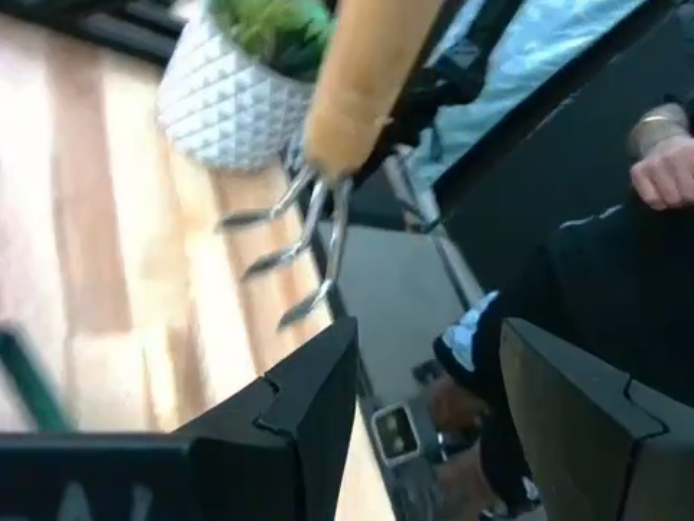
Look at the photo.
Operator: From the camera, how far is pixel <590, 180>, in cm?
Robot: approximately 194.6 centimeters
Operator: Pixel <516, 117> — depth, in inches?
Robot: approximately 87.6 inches
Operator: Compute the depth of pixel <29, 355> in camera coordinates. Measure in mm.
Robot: approximately 190 millimeters
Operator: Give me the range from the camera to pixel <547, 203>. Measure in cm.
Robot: approximately 211.6 centimeters
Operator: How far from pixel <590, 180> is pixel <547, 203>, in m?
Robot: approximately 0.224 meters
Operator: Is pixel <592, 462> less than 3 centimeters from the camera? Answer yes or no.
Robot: no
